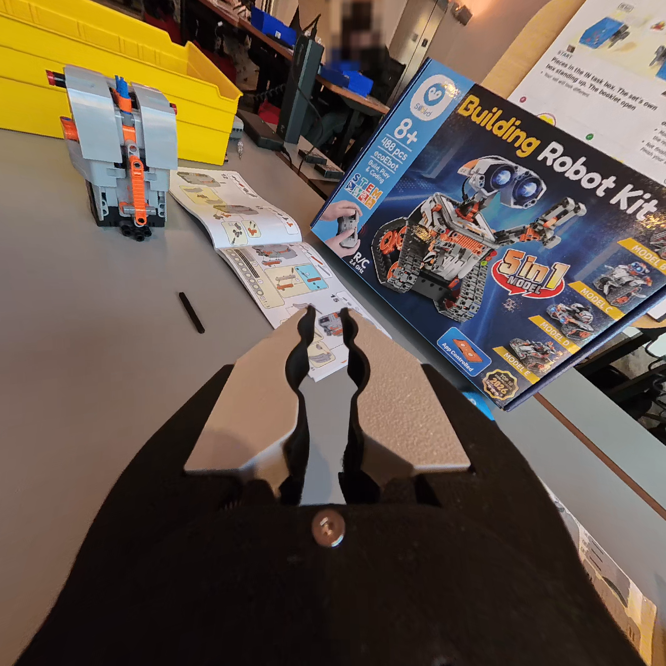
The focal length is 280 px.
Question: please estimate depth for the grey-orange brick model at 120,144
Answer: Around 8.5 in.

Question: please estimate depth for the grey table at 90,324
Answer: Around 7.9 in.

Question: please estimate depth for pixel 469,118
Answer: Around 11.3 in.

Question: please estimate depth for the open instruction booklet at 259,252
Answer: Around 12.7 in.

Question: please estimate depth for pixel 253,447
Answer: Around 2.7 in.

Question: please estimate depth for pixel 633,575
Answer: Around 9.6 in.

